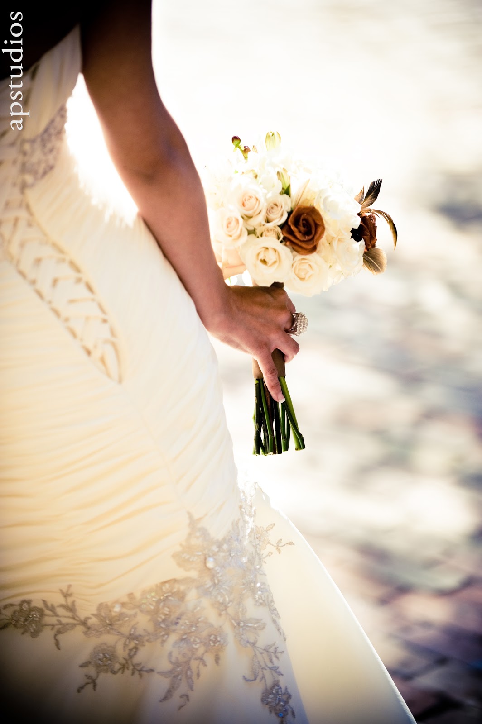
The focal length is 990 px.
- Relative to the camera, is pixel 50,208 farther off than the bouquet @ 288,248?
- no
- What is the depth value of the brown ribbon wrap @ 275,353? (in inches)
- 45.5 in
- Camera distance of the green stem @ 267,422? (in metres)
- 1.238 m
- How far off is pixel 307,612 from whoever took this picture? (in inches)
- 41.6 in
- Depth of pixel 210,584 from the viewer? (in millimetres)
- 938 mm
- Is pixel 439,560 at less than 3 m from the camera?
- yes
